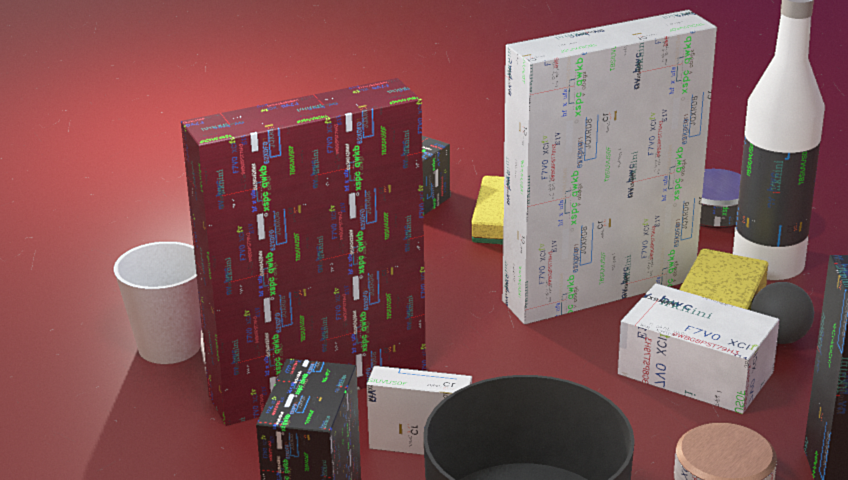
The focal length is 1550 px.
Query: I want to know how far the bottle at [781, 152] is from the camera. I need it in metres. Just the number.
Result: 1.56
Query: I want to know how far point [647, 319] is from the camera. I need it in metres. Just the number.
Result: 1.46
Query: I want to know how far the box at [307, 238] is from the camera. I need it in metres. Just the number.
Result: 1.37
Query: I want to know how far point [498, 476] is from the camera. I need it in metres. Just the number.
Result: 1.35
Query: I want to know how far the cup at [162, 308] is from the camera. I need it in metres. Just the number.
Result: 1.47
